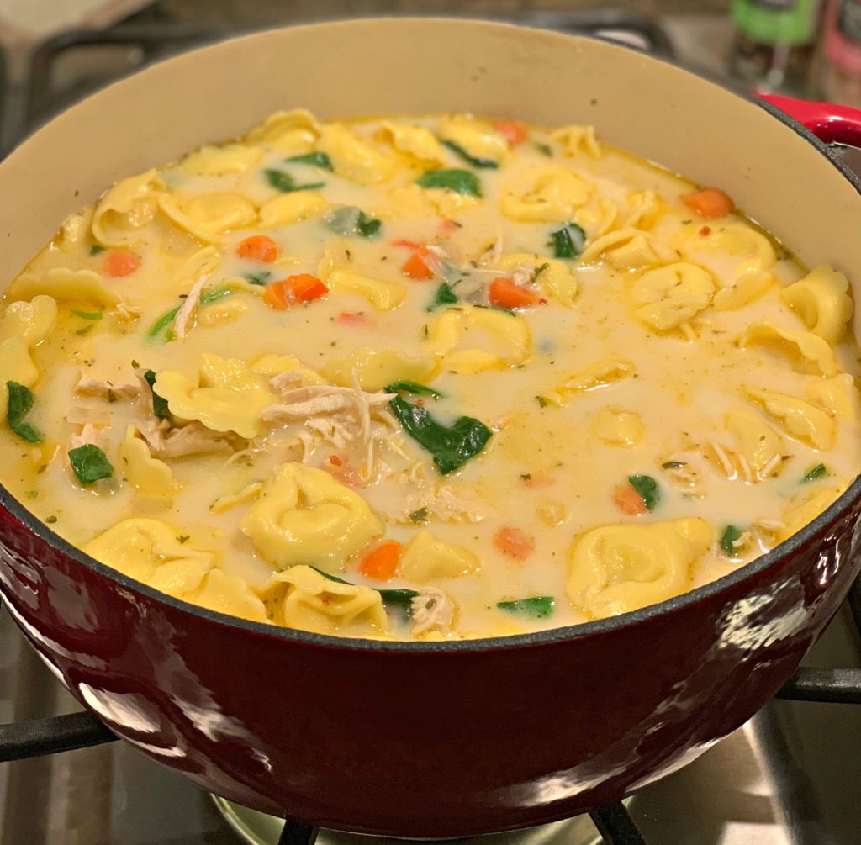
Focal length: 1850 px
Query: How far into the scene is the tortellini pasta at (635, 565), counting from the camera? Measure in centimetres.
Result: It's about 54.2 centimeters away.
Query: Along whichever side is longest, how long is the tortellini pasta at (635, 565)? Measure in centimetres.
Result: 4.6 centimeters.
